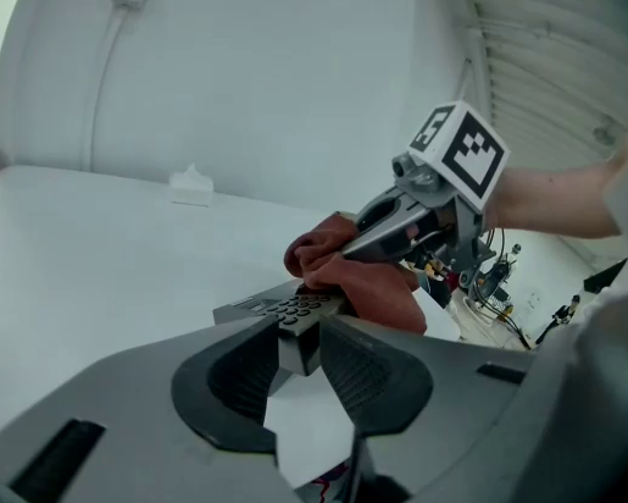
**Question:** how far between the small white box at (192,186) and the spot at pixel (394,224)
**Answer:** 401 millimeters.

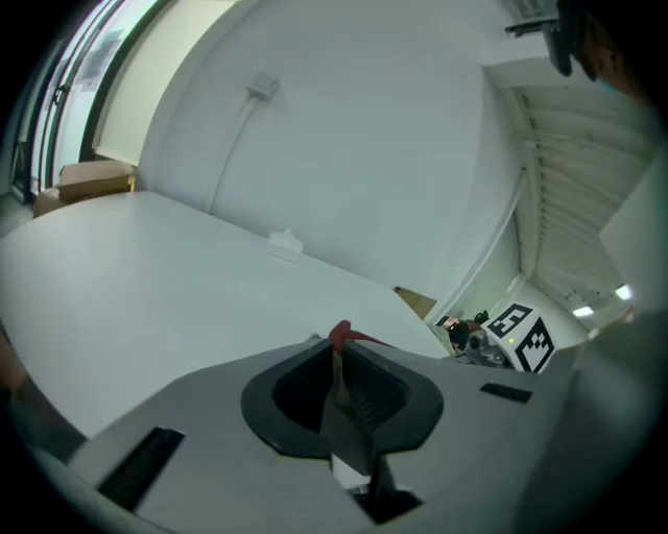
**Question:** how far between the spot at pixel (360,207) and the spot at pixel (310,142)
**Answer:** 320 millimeters.

